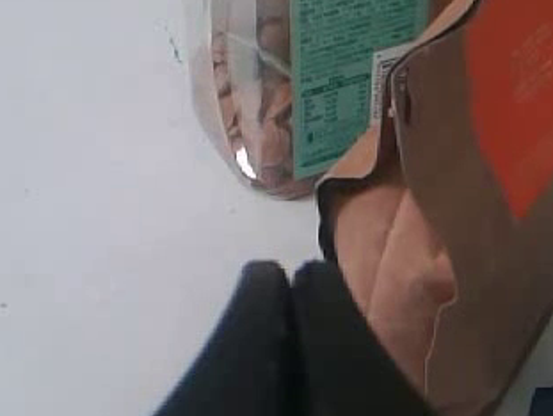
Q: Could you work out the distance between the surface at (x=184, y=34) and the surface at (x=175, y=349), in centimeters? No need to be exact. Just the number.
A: 23
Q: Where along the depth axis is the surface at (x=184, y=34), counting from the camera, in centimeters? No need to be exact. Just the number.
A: 50
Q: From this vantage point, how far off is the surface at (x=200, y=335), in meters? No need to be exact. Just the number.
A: 0.33
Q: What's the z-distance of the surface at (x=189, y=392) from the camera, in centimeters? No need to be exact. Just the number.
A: 9
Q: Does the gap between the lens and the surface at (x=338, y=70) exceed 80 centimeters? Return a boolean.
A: false
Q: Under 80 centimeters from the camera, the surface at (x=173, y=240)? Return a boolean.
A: true
